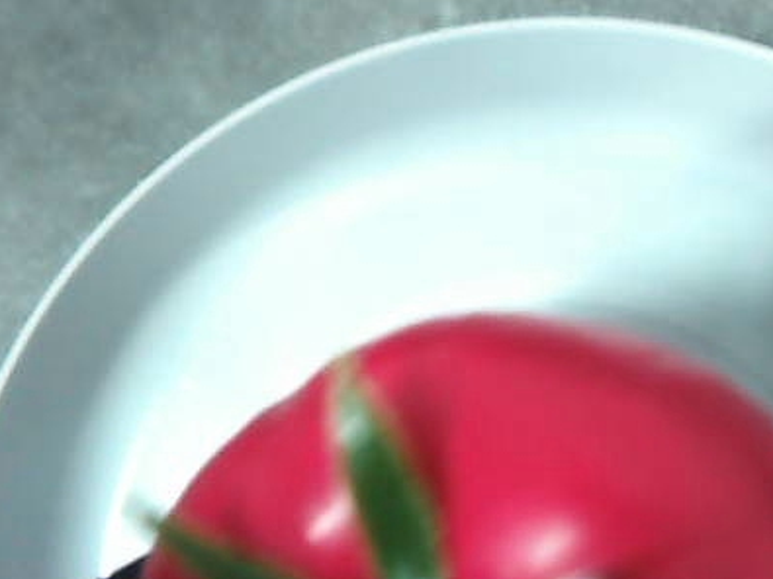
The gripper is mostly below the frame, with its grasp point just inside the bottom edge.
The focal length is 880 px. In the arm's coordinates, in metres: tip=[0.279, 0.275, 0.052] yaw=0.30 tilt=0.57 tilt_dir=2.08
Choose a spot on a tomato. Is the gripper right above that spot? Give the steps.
Tomato: at (595, 480)
Spot straight below the gripper: (504, 567)
Gap right in the image ≈ 0.013 m
Gap up in the image ≈ 0.009 m
Image right, in the arm's axes = (cos(yaw), sin(yaw)) = (cos(0.30), sin(0.30)) = (0.955, 0.296)
Image up, in the arm's axes = (-sin(yaw), cos(yaw)) = (-0.296, 0.955)
Move = gap right × image right + gap up × image up = 0.013 × (0.955, 0.296) + 0.009 × (-0.296, 0.955) = (0.010, 0.012) m
New position = tip + move = (0.279, 0.275) + (0.010, 0.012) = (0.289, 0.287) m
Distance to move = √(0.010² + 0.012²) = 0.016 m
Lined up (within 0.02 m)? 0.016 < 0.02, so yes
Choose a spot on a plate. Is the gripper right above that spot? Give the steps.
Plate: at (701, 192)
Spot straight below the gripper: (504, 567)
Gap right in the image ≈ 0.031 m
Gap up in the image ≈ 0.060 m
Image right, in the arm's axes = (cos(yaw), sin(yaw)) = (cos(0.30), sin(0.30)) = (0.955, 0.296)
Image up, in the arm's axes = (-sin(yaw), cos(yaw)) = (-0.296, 0.955)
Move = gap right × image right + gap up × image up = 0.031 × (0.955, 0.296) + 0.060 × (-0.296, 0.955) = (0.012, 0.066) m
New position = tip + move = (0.279, 0.275) + (0.012, 0.066) = (0.291, 0.341) m
Distance to move = √(0.012² + 0.066²) = 0.067 m
Lined up (within 0.02 m)? 0.067 ≥ 0.02, so no
